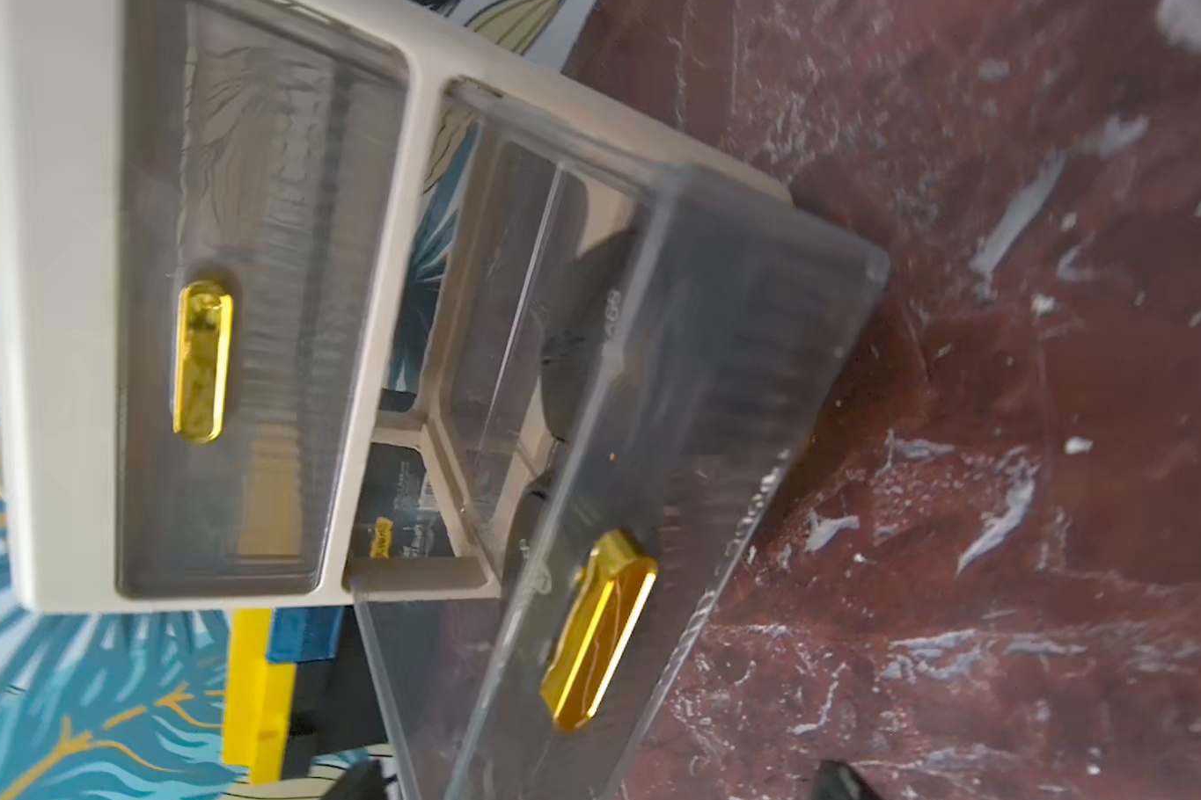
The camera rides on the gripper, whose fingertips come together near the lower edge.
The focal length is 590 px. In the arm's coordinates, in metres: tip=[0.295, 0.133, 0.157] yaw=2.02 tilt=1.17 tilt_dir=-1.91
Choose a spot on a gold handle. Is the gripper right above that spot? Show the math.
Gold handle: at (621, 573)
Going straight down, the gripper lands at: (1034, 718)
Error right in the image ≈ -0.019 m
Error up in the image ≈ 0.034 m
Image right, in the arm's axes = (cos(yaw), sin(yaw)) = (cos(2.02), sin(2.02)) = (-0.434, 0.901)
Image up, in the arm's axes = (-sin(yaw), cos(yaw)) = (-0.901, -0.434)
Move = error right × image right + error up × image up = -0.019 × (-0.434, 0.901) + 0.034 × (-0.901, -0.434) = (-0.022, -0.032) m
New position = tip + move = (0.295, 0.133) + (-0.022, -0.032) = (0.273, 0.101) m
Distance to move = √((-0.022)² + (-0.032)²) = 0.039 m
Lined up (within 0.02 m)? 0.039 ≥ 0.02, so no
